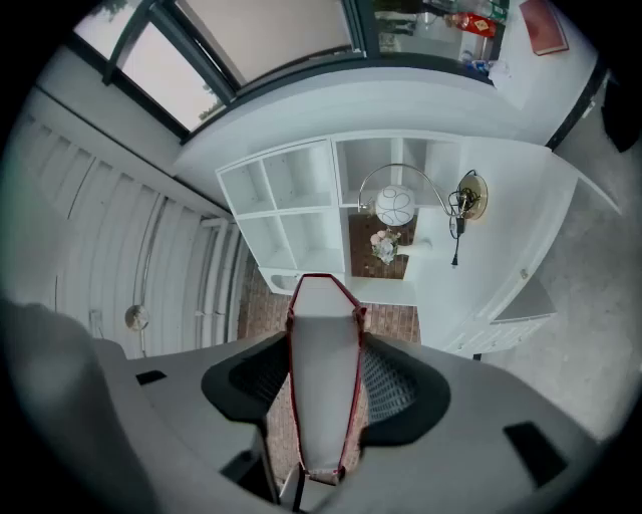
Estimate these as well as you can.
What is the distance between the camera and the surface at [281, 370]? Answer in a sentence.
The camera's distance to the surface at [281, 370] comes out to 96 millimeters.
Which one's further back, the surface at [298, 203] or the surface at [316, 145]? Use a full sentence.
Between the surface at [316, 145] and the surface at [298, 203], the one that lies farther from the camera is the surface at [298, 203].
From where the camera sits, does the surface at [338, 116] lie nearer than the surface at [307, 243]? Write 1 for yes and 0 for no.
1
